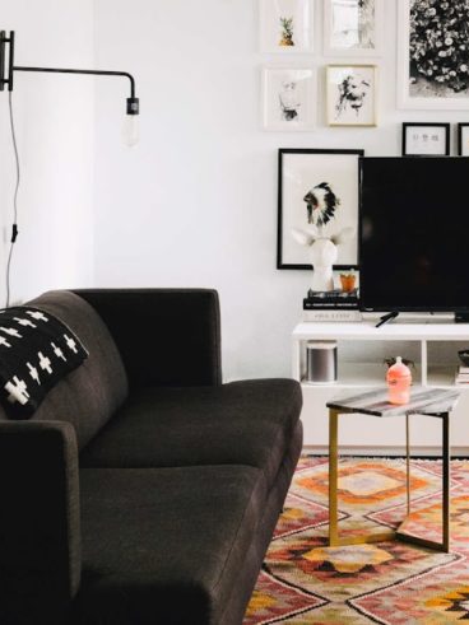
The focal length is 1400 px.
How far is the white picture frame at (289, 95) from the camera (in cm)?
568.0
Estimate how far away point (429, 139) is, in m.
5.641
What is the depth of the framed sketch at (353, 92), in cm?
565.6
